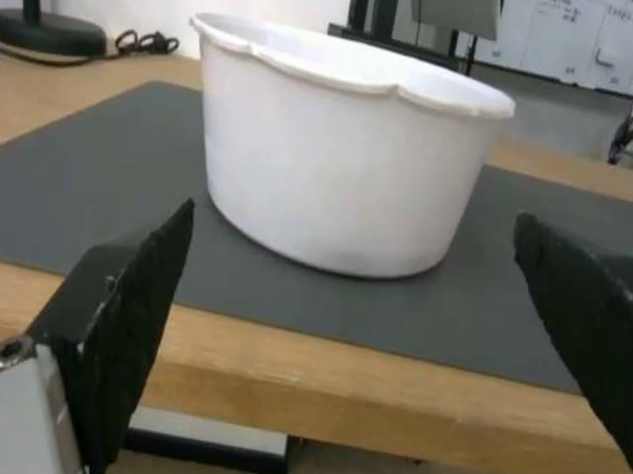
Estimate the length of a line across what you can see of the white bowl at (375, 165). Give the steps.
True size ≈ 17.5 cm
Opposite edges: (204, 116), (470, 193)
Size in the image = sqrt((470 - 204)^2 + (193 - 116)^2) = 277 px
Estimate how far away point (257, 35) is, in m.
0.369
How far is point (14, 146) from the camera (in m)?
0.315
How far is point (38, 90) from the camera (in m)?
0.439
